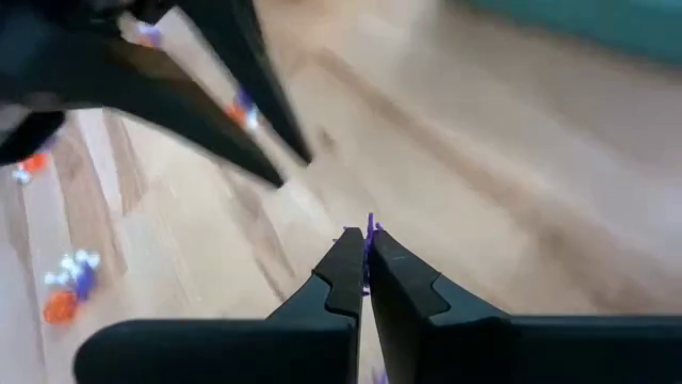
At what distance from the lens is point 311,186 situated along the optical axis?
21.7 cm

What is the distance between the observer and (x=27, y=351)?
25.9cm

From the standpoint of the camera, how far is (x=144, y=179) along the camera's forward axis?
0.28 m

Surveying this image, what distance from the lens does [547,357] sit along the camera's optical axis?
0.117ft

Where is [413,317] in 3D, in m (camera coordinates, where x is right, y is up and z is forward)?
(0.014, -0.024, 0.064)

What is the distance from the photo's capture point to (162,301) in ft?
0.75

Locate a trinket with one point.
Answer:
[370,229]

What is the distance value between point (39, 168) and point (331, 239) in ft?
1.16

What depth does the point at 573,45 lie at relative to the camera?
187 mm

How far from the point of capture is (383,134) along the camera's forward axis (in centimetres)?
21.2

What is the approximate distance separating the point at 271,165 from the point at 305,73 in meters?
0.17

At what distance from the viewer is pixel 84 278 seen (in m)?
0.27

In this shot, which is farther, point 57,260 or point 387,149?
point 57,260

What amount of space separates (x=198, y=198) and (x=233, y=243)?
0.05 metres

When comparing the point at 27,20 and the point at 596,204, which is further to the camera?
the point at 596,204

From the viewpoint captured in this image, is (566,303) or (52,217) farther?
(52,217)

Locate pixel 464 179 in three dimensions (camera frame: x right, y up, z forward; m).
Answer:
(0.067, 0.006, 0.182)

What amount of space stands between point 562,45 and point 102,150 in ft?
1.24
